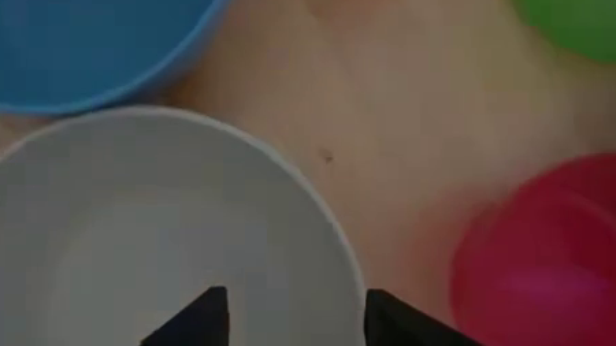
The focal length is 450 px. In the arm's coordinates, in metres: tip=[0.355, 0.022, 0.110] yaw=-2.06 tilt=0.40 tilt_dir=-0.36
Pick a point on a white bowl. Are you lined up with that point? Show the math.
White bowl: pixel (140, 207)
Going straight down, the gripper lands at: (282, 276)
Gap right in the picture ≈ -0.072 m
Gap up in the picture ≈ 0.034 m
Picture right, in the arm's axes = (cos(yaw), sin(yaw)) = (cos(-2.06), sin(-2.06)) = (-0.470, -0.883)
Picture up, in the arm's axes = (-sin(yaw), cos(yaw)) = (0.883, -0.470)
Move = gap right · picture right + gap up · picture up = -0.072 · (-0.470, -0.883) + 0.034 · (0.883, -0.470) = (0.064, 0.048) m
Target = tip + move = (0.355, 0.022) + (0.064, 0.048) = (0.419, 0.070) m
Distance to move = √(0.064² + 0.048²) = 0.080 m
Lined up (within 0.02 m)? 0.080 ≥ 0.02, so no
